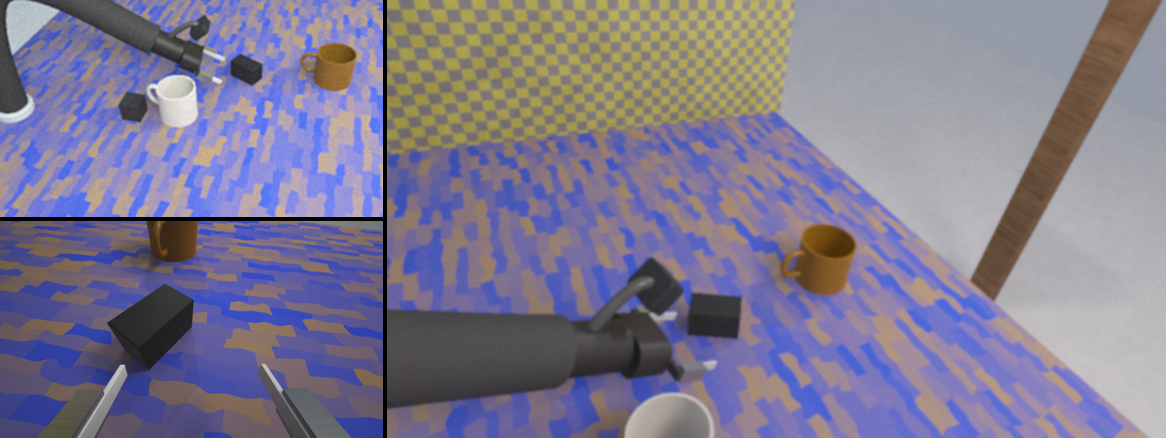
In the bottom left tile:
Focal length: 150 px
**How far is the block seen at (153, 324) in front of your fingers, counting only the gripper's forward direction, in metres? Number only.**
0.033

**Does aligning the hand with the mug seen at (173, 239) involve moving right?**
no

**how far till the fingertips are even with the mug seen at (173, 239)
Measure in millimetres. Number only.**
198

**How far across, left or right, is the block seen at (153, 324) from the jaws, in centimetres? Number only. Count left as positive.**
3.3

